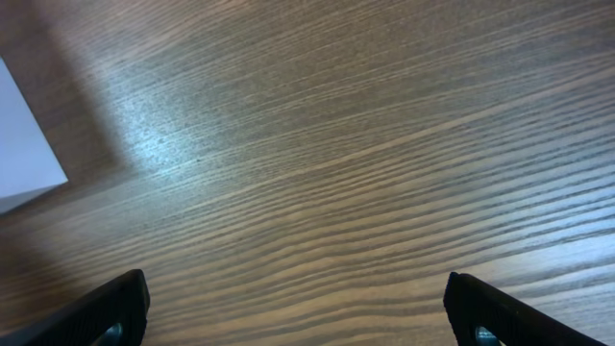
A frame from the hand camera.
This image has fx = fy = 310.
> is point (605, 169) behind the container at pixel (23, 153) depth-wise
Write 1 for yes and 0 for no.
0
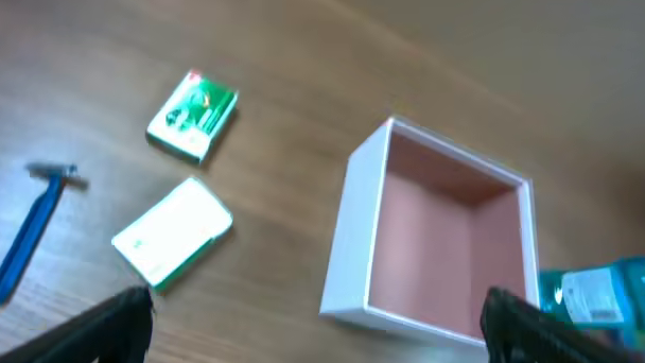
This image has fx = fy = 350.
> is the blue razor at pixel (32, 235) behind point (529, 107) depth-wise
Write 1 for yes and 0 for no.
0
